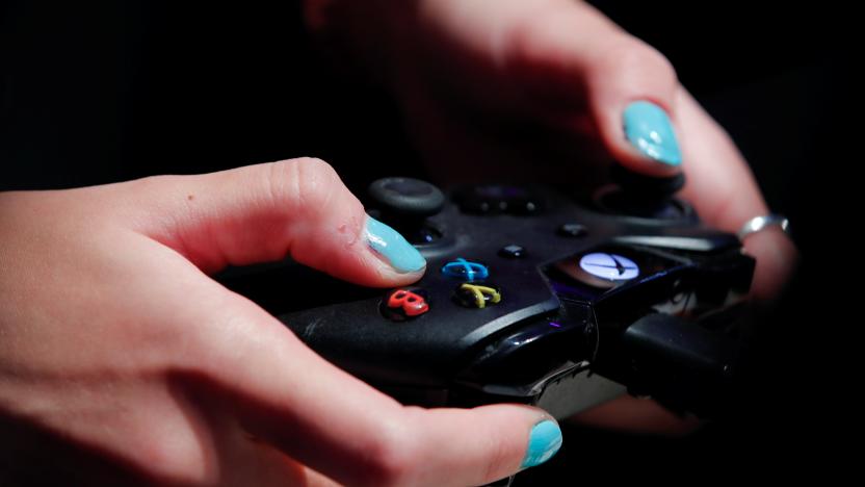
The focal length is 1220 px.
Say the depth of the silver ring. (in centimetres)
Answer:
37.6
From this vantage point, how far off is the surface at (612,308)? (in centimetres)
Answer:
30.1
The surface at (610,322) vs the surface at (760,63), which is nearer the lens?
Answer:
surface at (610,322)
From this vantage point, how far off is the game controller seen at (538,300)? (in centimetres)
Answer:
28.9
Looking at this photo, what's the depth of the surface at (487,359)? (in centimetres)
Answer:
27.4
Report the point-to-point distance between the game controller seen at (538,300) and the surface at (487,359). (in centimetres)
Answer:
2.3
